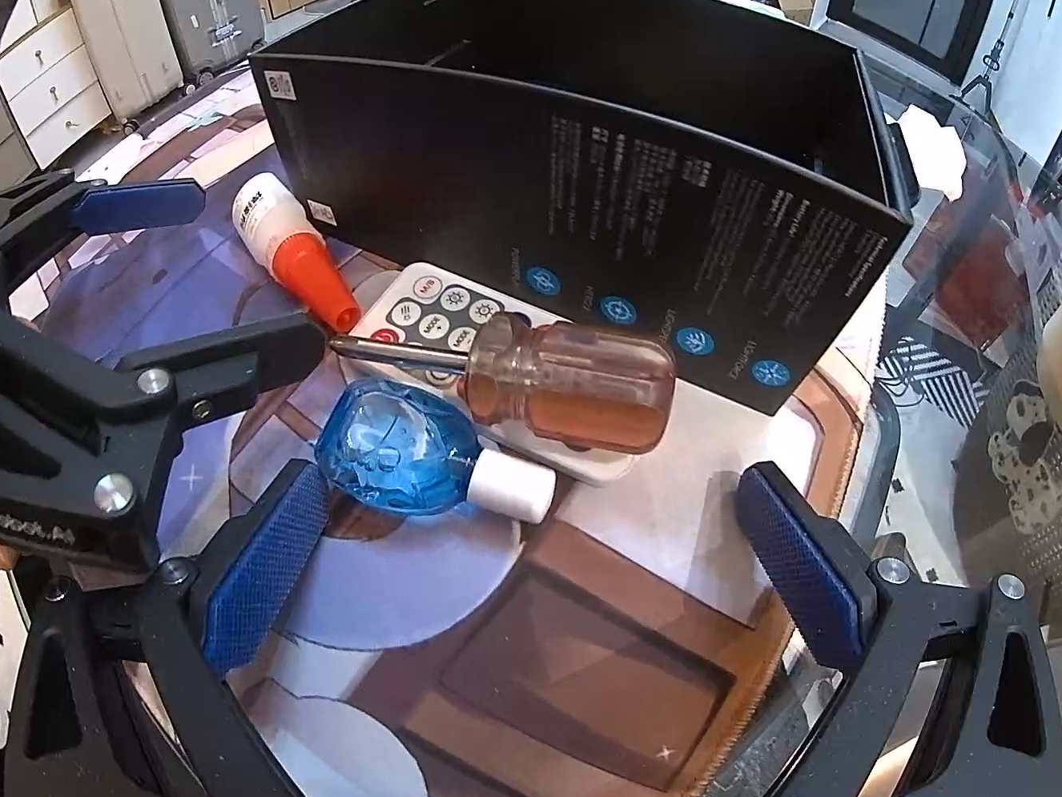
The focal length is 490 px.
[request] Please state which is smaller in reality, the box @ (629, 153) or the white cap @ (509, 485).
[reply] The white cap
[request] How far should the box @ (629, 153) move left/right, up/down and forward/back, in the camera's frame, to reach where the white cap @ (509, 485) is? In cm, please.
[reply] 2.4 cm left, 6.7 cm down, 1.2 cm forward
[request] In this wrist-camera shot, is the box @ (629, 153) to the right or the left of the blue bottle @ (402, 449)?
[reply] Right
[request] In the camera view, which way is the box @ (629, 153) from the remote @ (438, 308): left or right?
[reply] Right
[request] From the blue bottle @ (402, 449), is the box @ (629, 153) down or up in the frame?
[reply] Up
